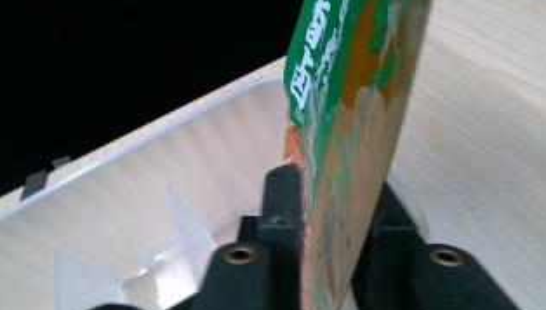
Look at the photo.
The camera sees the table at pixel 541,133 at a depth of 25 centimeters.
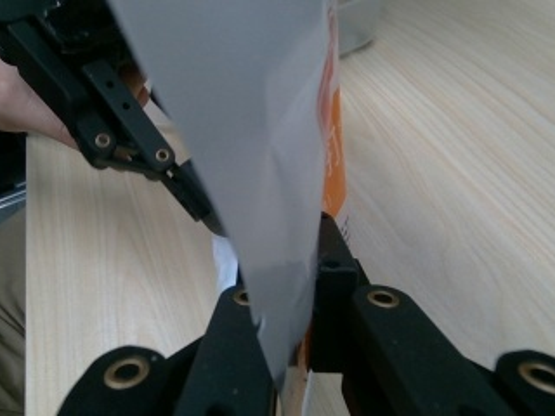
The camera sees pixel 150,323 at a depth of 21 centimeters.
